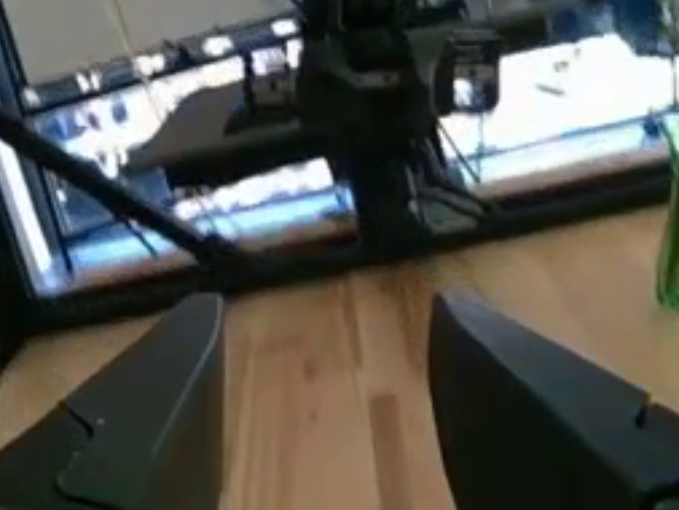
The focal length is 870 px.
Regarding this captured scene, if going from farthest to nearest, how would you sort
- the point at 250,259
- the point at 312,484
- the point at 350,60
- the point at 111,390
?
the point at 250,259, the point at 350,60, the point at 312,484, the point at 111,390

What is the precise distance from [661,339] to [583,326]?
5.5 centimetres

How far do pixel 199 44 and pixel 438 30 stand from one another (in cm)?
255.3

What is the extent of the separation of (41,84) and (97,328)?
2507 millimetres

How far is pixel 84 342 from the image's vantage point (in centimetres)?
78.6

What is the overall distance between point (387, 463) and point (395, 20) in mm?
308

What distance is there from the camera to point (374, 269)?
79.8cm

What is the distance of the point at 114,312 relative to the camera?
32.10 inches

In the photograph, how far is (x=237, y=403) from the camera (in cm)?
62.0

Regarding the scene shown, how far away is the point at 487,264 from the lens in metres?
0.76

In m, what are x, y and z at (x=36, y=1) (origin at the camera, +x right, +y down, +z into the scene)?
(-1.083, -0.902, 2.958)

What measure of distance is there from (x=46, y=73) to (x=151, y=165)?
2.17 meters

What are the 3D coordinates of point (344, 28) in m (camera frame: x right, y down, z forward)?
(0.003, -0.164, 0.622)

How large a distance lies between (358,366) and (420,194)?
22.9 cm

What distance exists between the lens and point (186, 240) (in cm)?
79.1

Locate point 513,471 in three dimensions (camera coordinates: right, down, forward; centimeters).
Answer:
(1.6, 2.0, 8.4)

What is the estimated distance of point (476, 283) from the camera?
28.62 inches

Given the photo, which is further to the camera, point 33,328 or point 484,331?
point 33,328

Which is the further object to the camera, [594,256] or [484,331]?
[594,256]

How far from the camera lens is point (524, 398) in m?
0.08

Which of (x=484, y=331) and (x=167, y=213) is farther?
(x=167, y=213)

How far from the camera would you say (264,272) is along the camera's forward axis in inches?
31.70

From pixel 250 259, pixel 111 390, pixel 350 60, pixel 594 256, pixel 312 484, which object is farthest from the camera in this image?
pixel 250 259
